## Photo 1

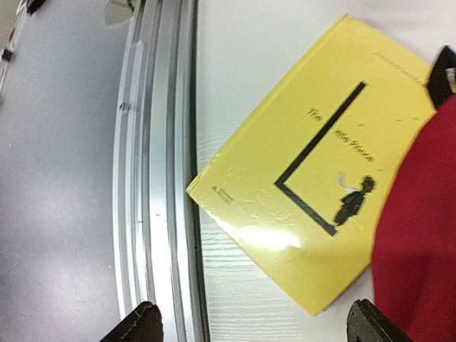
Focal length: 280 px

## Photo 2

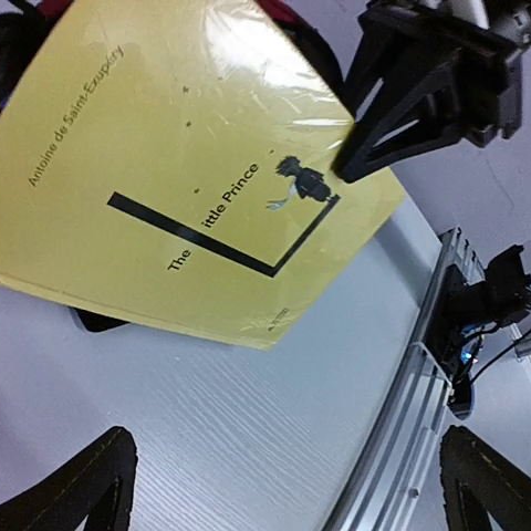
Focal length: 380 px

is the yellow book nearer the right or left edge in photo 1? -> right
